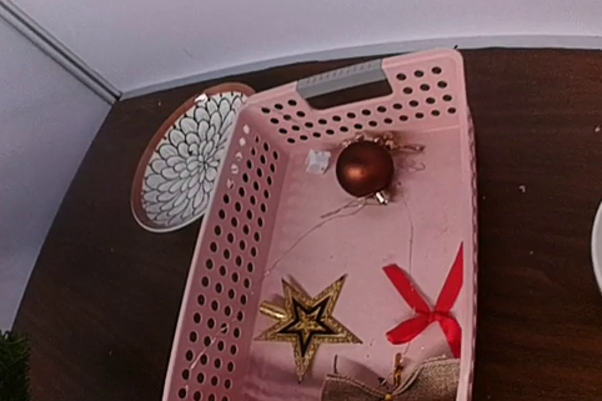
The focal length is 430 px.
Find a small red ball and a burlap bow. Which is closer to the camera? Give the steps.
Small red ball: pixel (364, 169), depth ≈ 33.6 cm
Burlap bow: pixel (390, 394), depth ≈ 28.6 cm
Depths: 28.6 < 33.6
Answer: burlap bow
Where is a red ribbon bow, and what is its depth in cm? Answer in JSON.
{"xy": [426, 306], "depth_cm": 29.9}
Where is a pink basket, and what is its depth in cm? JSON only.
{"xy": [225, 277], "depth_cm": 34.4}
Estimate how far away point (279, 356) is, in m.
0.344
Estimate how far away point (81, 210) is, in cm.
64.1
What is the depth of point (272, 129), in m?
0.404
